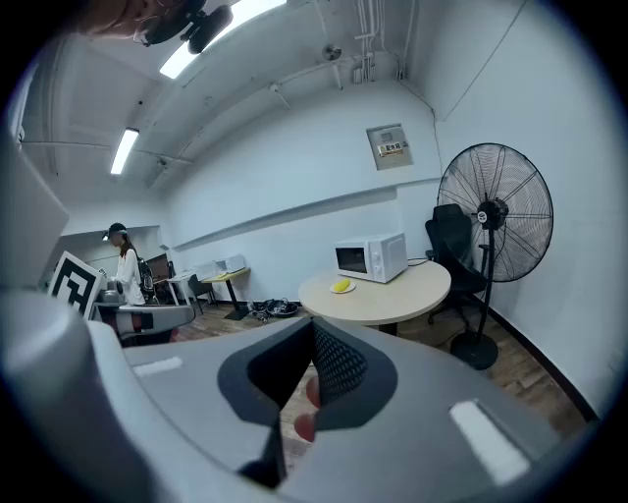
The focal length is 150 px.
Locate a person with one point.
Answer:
(127, 270)

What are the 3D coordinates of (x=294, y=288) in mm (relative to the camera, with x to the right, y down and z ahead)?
(-296, 659, 2243)

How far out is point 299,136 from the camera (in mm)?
1722

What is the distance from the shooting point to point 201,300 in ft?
10.12

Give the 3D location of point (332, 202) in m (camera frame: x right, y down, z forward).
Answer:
(0.242, -0.570, 1.901)

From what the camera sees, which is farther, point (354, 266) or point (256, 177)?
point (256, 177)

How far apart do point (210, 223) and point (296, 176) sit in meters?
1.85

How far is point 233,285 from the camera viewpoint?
2.64m

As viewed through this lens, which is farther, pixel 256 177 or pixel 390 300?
pixel 256 177

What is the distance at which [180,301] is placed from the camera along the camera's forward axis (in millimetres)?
3146

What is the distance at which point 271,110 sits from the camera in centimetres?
175.9

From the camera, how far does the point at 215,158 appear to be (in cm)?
216.3

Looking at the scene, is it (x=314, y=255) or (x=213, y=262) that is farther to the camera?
(x=213, y=262)

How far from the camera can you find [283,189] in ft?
6.27

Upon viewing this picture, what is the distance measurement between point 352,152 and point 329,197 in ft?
2.07

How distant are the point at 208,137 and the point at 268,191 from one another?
161.3cm

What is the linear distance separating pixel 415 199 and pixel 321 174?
1185 millimetres

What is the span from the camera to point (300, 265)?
2.16 m
